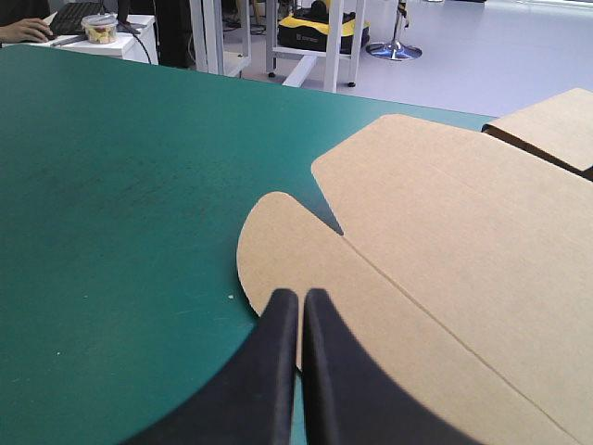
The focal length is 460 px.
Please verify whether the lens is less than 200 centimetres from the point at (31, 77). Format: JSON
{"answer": true}
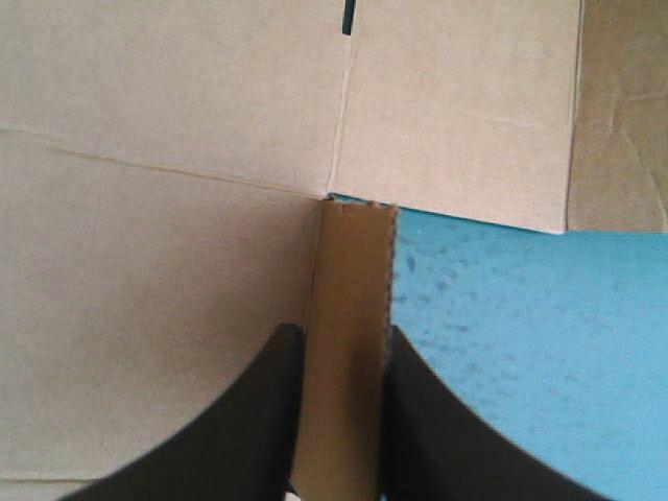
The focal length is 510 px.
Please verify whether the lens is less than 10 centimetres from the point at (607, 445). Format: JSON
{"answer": false}
